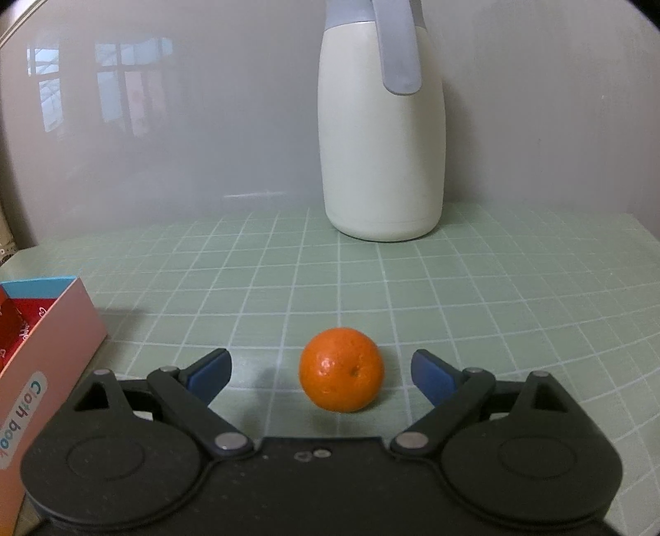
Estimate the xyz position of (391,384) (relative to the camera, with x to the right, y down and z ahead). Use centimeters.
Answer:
(3.7, 5.8, 16.4)

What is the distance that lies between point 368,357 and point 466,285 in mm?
135

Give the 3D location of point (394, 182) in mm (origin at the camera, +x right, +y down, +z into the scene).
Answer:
(61, -89, 259)

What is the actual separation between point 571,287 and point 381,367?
0.211m

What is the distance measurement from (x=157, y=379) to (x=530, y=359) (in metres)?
0.201

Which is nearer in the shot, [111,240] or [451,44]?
[451,44]

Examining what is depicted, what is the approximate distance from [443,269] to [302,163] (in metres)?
0.236

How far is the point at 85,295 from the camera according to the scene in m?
0.186

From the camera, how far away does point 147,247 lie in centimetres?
34.5

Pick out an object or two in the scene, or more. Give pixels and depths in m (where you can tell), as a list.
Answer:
- green grid mat (474, 297): 0.219 m
- loose orange (341, 370): 0.137 m
- box (54, 330)
- cream flask (382, 136): 0.236 m

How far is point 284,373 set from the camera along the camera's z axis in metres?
0.178

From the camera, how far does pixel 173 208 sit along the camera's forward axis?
0.428m

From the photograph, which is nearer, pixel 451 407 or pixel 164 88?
pixel 451 407

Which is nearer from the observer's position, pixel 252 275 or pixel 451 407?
pixel 451 407

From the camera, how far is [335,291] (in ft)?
0.789

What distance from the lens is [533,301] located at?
0.206 meters

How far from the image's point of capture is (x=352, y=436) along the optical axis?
0.140 m

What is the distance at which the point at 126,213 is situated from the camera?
436 mm
